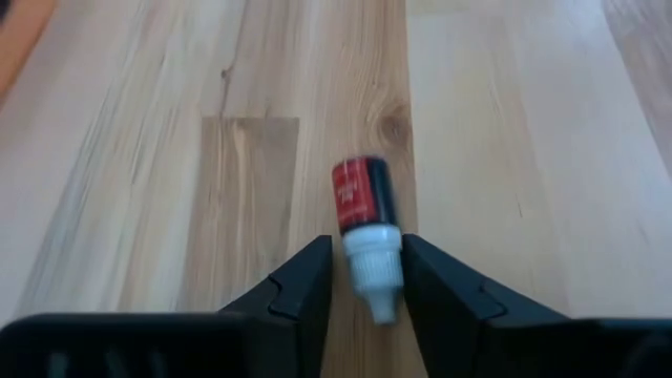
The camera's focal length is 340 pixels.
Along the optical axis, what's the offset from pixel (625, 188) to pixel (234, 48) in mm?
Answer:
35 mm
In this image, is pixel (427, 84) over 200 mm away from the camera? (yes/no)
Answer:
No
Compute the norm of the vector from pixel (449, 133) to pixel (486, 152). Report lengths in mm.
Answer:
15 mm
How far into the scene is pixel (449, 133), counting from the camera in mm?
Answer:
128 mm
